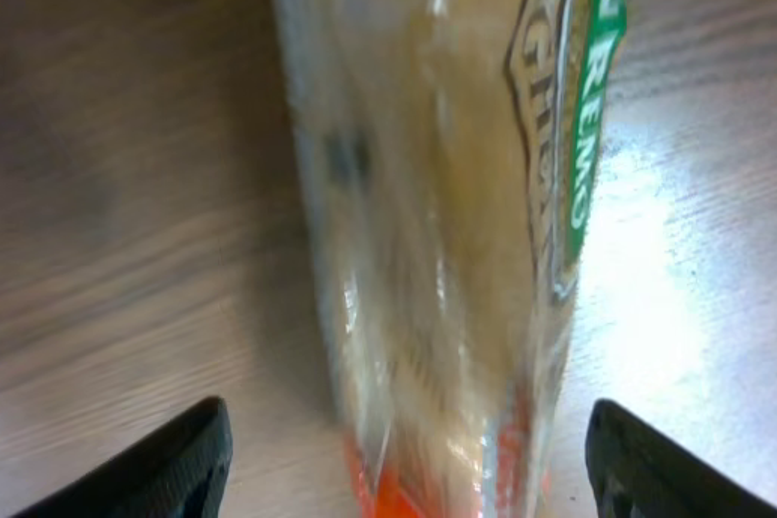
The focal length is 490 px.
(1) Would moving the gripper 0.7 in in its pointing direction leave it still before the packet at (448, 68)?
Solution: yes
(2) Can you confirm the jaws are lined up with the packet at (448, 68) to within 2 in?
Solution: no
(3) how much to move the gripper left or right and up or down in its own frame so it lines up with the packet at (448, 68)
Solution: right by 0.4 in; up by 2.5 in
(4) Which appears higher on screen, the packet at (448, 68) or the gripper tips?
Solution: the packet at (448, 68)
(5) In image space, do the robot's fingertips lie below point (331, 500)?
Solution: no
